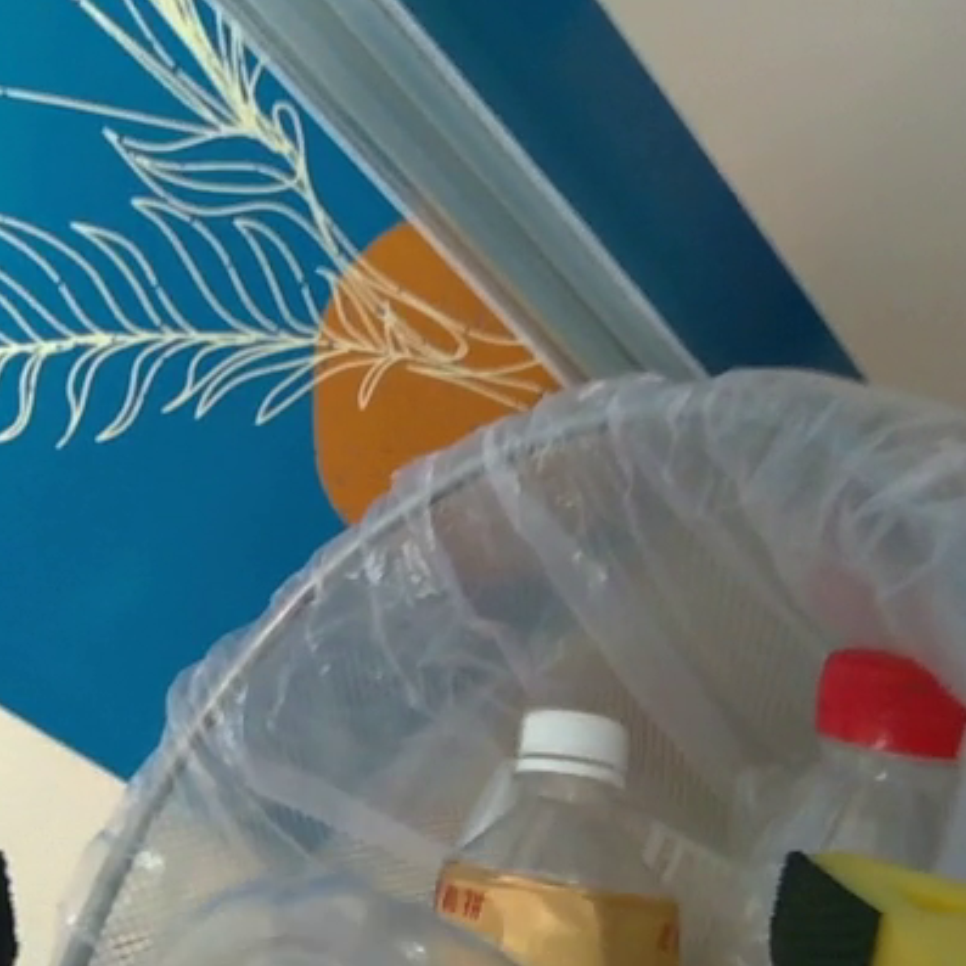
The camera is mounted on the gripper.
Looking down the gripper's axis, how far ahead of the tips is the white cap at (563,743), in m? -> 0.142 metres more.
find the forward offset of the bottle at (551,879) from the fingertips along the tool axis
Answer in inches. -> 4.3 inches in the pointing direction.
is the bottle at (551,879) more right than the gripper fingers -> Yes.
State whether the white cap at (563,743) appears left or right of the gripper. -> Right, I think.
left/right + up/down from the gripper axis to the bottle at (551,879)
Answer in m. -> The in-plane displacement from the gripper axis to the bottle at (551,879) amounts to 0.040 metres to the right and 0.105 metres down.
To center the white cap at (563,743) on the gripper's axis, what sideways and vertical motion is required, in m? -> The gripper should go 0.047 metres to the right and 0.089 metres down.
